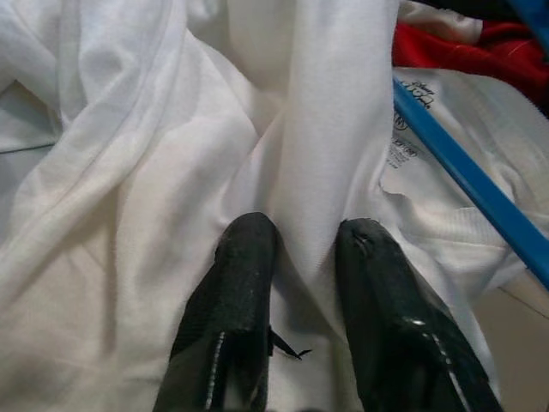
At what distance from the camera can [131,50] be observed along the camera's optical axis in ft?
0.358

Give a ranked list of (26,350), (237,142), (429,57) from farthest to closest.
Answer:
(429,57)
(237,142)
(26,350)

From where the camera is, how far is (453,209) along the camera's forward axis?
0.132 m

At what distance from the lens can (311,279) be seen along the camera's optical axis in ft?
0.291

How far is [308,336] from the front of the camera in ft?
0.307

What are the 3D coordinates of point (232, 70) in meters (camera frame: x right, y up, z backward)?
(-0.017, 0.054, -0.129)

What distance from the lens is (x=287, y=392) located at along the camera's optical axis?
8.7 centimetres

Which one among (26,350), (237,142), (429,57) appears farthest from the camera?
(429,57)

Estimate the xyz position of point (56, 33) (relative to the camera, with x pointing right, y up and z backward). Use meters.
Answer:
(-0.071, 0.058, -0.109)

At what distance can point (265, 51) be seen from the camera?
0.386 ft

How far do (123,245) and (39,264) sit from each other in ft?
0.066

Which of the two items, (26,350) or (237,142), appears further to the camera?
(237,142)

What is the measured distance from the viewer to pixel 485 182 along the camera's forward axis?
95 millimetres

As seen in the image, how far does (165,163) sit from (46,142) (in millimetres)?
45

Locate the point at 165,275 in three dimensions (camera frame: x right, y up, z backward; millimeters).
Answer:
(-29, -16, -89)

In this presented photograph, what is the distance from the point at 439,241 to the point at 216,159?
0.271ft

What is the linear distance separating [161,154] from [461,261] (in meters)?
0.108

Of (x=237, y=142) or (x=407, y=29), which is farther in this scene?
(x=407, y=29)

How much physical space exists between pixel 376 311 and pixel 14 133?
0.125 metres

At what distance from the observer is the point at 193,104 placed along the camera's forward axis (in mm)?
118

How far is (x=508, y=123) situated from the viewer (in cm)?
15.3

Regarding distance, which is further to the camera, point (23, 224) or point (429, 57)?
point (429, 57)

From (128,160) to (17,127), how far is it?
0.161 ft
